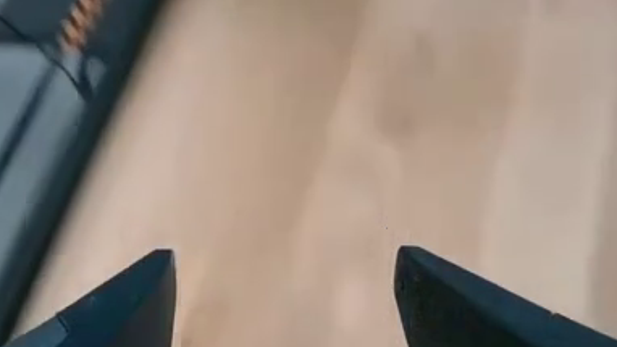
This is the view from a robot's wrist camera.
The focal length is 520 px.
est. distance the surface at x=49, y=188 to the surface at x=436, y=34: 262 millimetres
viewer distance to the surface at x=378, y=273: 271 millimetres
distance the surface at x=612, y=12 to the surface at x=54, y=37: 1812 millimetres
farther target (the surface at x=54, y=37, the surface at x=49, y=188): the surface at x=54, y=37
range the surface at x=378, y=273 to the surface at x=172, y=202: 134 millimetres
distance to the surface at x=34, y=158 minus distance to the surface at x=172, y=202: 1215 millimetres
the surface at x=436, y=34 distance from viewpoint: 325 millimetres
the surface at x=612, y=12 distance from viewpoint: 303 millimetres
